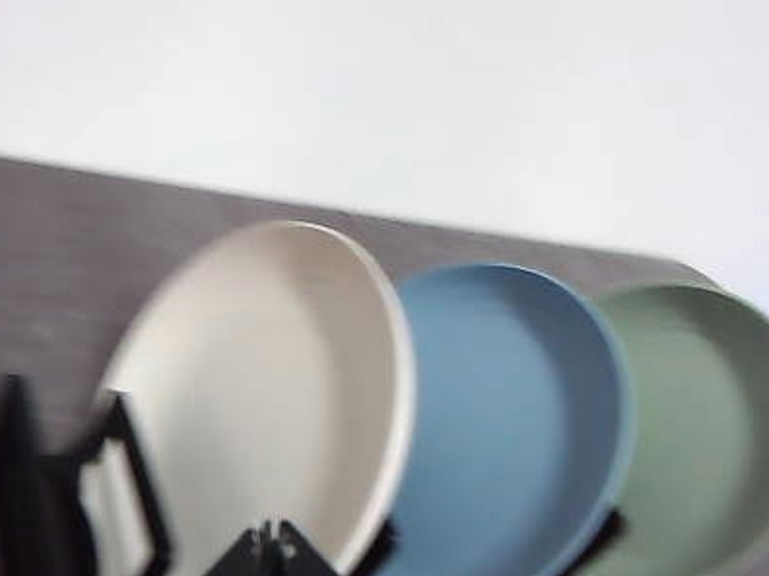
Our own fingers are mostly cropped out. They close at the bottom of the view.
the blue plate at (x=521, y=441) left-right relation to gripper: Right
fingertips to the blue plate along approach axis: 301 mm
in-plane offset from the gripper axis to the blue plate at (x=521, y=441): Right by 130 mm / down by 121 mm
